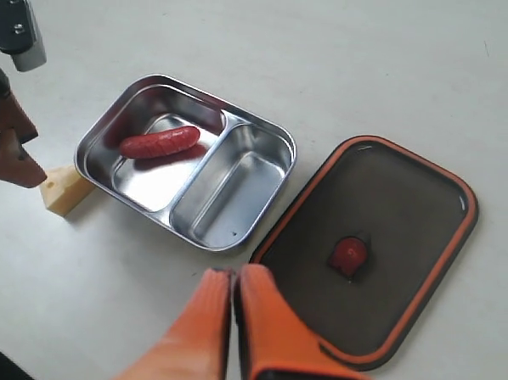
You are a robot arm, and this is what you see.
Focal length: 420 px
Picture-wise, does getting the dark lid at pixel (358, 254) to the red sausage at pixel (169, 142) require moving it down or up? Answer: Up.
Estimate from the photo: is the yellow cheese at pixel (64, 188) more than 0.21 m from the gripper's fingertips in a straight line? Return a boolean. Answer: True
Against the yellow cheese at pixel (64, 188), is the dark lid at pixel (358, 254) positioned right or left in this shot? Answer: Right.
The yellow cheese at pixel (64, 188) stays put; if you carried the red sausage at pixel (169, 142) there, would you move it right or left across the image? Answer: Left.
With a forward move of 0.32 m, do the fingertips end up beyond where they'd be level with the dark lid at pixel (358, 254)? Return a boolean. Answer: True
